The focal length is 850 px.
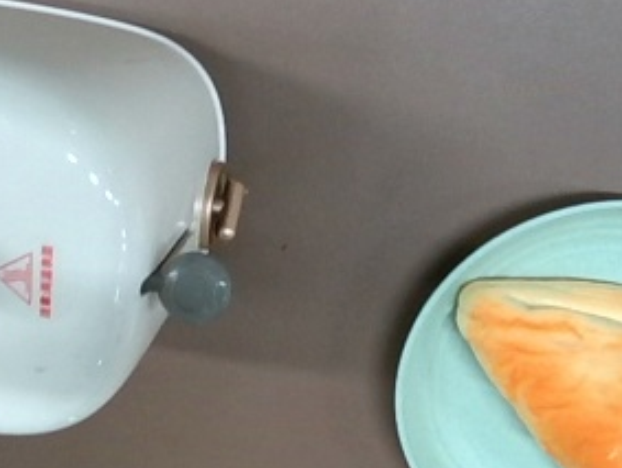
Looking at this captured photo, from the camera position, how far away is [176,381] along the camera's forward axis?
44.4 centimetres

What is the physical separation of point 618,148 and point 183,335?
229 mm

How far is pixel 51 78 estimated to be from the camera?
26.2 centimetres

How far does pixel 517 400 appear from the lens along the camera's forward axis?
39.4cm

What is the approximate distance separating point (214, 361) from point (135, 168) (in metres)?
0.20

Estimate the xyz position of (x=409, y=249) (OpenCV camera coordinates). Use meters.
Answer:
(0.047, 0.008, 0.414)

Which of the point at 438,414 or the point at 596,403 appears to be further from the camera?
the point at 438,414

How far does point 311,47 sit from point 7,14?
13.2cm

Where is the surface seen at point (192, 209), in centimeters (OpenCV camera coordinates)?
(-4.7, -0.9, 33.3)

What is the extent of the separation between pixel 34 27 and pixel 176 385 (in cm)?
20.1

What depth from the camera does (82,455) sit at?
0.46 metres

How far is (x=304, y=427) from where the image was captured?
1.466ft

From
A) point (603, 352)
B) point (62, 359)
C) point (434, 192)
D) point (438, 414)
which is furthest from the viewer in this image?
point (438, 414)

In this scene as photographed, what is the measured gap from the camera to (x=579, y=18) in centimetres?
37.8

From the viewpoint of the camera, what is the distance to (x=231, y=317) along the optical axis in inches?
16.97

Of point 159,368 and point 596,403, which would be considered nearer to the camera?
point 596,403

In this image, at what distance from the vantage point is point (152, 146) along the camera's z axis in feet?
0.92

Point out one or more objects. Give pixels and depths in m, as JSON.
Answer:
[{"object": "toaster", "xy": [80, 163], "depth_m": 0.250}, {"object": "button", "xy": [194, 284], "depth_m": 0.271}]
